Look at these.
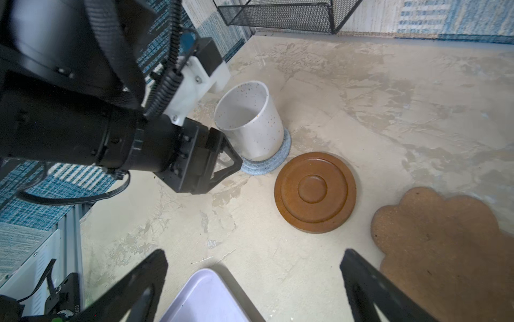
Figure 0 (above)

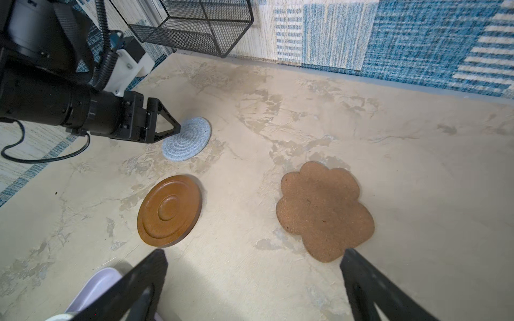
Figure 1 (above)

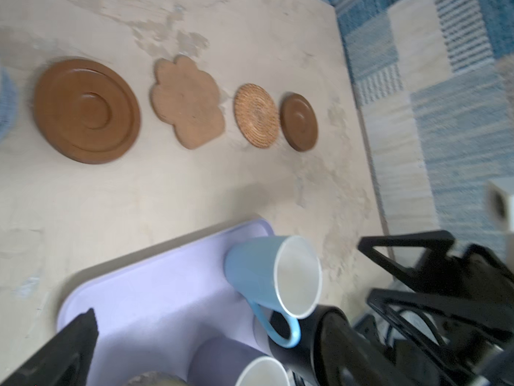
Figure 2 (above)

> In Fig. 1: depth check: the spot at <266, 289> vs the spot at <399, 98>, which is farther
the spot at <399, 98>
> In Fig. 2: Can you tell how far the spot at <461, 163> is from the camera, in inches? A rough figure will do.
26in
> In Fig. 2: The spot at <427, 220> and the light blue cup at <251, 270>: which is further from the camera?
the spot at <427, 220>
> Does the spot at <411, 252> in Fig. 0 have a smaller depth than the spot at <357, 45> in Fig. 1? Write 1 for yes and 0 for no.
1
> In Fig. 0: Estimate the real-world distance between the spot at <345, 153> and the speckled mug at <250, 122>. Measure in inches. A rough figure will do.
6in
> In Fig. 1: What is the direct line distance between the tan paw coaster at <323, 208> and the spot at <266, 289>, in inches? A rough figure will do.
5in
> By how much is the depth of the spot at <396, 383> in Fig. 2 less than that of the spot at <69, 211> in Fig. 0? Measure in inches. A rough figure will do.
17in
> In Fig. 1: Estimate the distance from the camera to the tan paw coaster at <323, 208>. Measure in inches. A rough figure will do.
10in
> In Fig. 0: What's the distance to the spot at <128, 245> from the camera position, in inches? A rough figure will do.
14in
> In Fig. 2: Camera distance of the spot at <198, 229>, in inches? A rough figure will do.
13in
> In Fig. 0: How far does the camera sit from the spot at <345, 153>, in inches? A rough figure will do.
11in
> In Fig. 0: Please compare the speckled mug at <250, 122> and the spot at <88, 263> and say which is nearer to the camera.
the speckled mug at <250, 122>
